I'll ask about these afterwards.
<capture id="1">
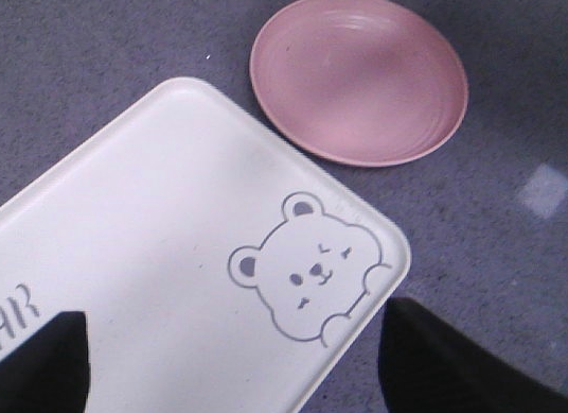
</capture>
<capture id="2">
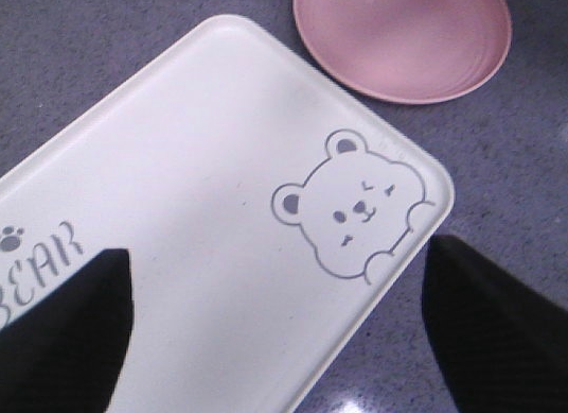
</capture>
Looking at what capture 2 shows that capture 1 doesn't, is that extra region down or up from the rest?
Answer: Down.
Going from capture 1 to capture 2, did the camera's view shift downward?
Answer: Yes.
